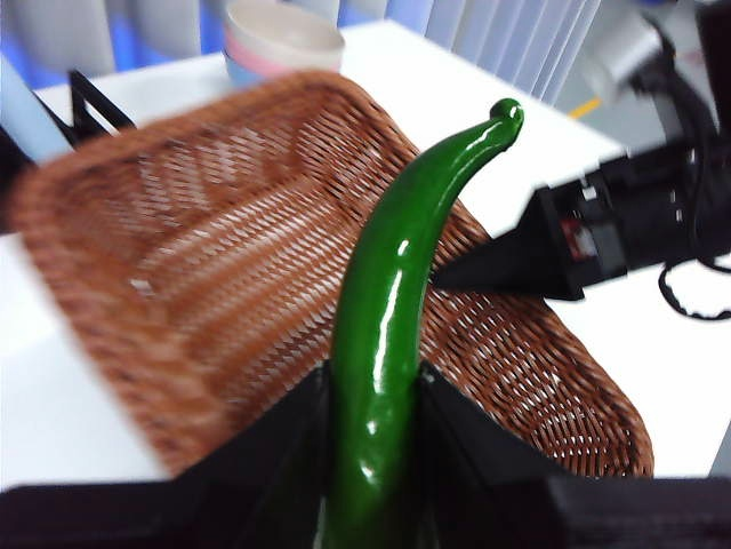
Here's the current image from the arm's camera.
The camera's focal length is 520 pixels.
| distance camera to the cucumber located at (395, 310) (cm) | 12.0 |
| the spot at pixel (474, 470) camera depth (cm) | 8.2 |
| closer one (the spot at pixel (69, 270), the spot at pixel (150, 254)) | spot at pixel (69, 270) |
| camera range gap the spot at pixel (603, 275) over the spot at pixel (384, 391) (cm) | 14.9 |
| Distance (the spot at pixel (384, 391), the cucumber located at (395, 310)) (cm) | 1.9 |
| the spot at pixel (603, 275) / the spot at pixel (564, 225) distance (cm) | 3.1 |
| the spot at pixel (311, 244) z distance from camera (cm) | 35.1 |
